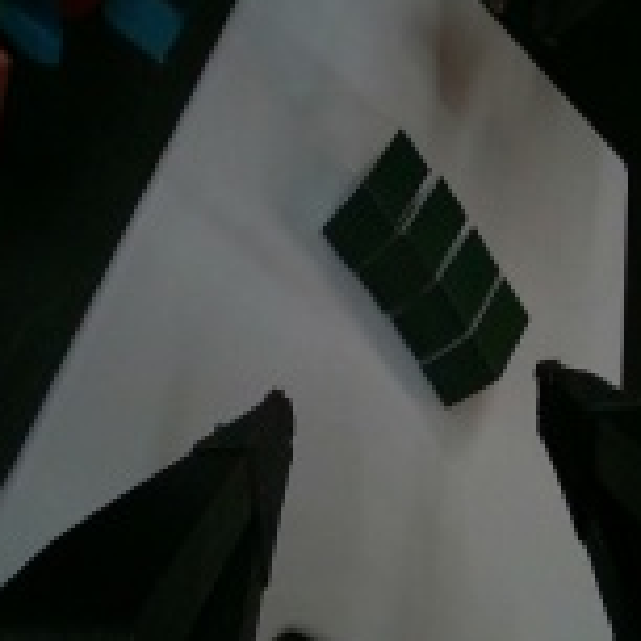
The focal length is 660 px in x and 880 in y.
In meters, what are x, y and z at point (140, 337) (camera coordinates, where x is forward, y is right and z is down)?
(0.244, -0.063, 0.004)

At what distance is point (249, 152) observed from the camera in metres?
0.289

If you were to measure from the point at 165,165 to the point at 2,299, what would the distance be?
7.2 cm

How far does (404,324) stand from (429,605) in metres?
0.091

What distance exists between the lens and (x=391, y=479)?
277mm

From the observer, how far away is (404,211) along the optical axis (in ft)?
0.888

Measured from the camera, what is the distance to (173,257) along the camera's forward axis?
0.258 metres

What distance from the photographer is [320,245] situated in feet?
0.960

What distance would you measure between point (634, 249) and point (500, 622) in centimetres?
24.1

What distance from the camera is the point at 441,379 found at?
294mm

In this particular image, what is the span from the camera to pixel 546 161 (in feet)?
1.312

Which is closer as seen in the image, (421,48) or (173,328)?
(173,328)

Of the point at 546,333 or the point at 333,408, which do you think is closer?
the point at 333,408

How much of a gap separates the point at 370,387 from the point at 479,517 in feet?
0.225

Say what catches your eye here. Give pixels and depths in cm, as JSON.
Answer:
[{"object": "white sheet", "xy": [354, 140], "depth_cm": 32.1}, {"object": "sushi roll", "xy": [433, 274], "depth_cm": 27.0}]

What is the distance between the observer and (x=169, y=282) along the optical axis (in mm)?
255

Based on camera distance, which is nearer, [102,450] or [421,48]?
[102,450]

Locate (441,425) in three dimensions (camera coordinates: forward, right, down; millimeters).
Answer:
(298, 56, 36)
